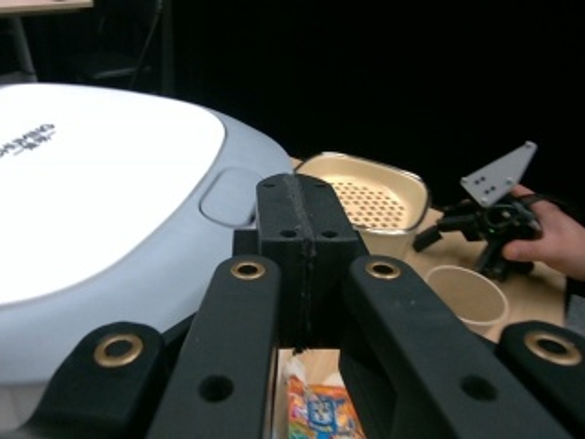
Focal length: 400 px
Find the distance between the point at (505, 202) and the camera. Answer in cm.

approx. 47.1 cm

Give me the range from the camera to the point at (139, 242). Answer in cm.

approx. 12.4 cm

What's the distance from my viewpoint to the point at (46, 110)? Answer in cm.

approx. 19.0 cm

